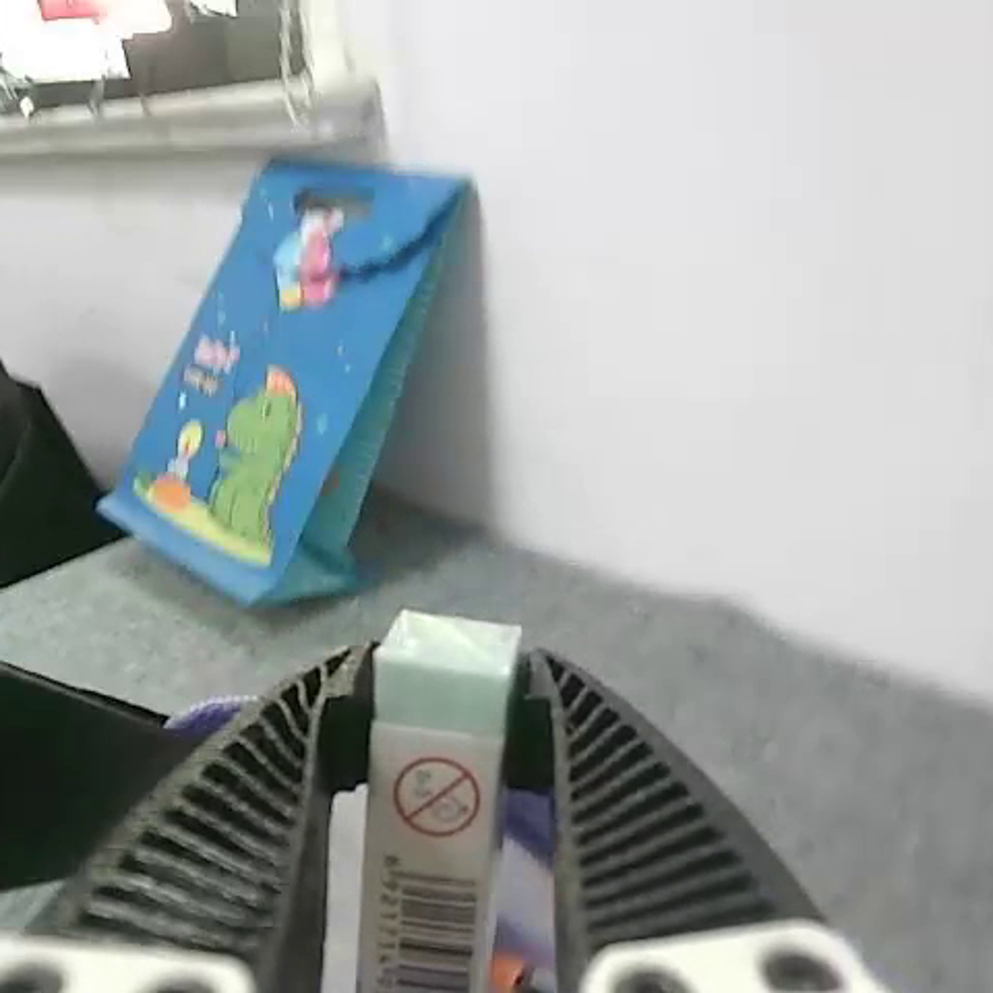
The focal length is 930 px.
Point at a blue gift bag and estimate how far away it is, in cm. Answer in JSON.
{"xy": [286, 396], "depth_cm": 54.2}
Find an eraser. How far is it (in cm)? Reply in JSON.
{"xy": [431, 795], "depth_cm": 11.8}
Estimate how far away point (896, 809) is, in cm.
36.8
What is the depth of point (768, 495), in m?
0.467
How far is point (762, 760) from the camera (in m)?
0.395
